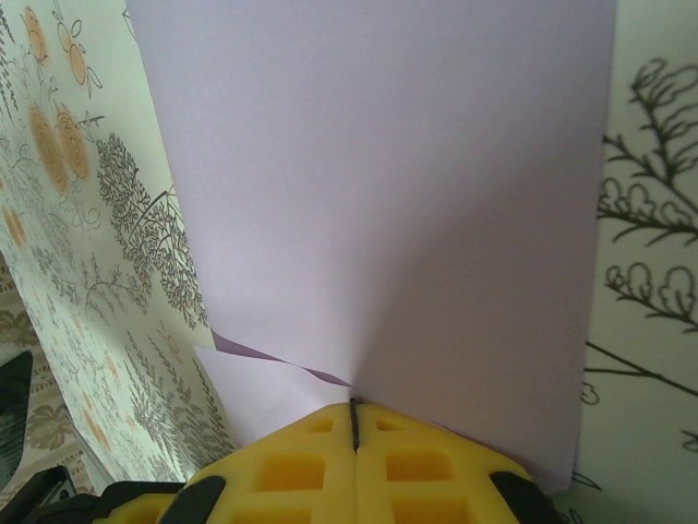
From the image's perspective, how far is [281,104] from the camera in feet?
0.256

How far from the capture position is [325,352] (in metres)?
0.094

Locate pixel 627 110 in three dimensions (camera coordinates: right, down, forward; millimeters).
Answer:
(28, -15, 43)

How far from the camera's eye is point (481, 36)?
0.165 feet

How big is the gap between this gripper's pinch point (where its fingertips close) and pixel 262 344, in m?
0.035

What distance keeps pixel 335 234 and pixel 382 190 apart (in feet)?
0.049

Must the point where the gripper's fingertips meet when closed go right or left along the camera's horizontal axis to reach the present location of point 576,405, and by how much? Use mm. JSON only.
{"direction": "right", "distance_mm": 29}

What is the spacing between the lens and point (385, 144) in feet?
0.214

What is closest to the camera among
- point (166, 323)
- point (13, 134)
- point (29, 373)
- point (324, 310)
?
point (324, 310)

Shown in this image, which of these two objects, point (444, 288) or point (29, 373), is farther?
point (29, 373)

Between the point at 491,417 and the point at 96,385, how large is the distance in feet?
1.134

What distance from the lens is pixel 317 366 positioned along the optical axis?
98mm

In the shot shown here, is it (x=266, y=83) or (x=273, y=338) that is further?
(x=273, y=338)

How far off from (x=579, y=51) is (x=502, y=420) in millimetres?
52

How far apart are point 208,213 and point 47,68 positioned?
0.113 m

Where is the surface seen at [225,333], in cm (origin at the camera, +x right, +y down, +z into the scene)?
(-3.8, 2.1, 12.7)

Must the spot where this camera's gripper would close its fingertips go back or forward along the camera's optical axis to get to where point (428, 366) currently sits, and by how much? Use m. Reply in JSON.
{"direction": "back", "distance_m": 0.019}

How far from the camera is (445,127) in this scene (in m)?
0.057

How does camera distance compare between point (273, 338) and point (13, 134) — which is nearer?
point (273, 338)

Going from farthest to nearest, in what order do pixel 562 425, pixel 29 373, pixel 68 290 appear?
1. pixel 68 290
2. pixel 29 373
3. pixel 562 425

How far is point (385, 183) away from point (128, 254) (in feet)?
0.450

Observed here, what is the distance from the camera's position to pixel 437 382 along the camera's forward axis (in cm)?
7.4

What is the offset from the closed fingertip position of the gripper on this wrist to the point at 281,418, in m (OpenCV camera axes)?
(-0.021, 0.008, 0.026)

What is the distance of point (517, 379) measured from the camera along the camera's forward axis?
6.3 cm

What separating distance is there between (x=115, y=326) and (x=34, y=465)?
514 mm

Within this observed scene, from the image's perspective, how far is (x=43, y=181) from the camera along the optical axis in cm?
22.7

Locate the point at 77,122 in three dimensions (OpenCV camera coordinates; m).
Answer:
(-0.103, -0.052, 0.158)
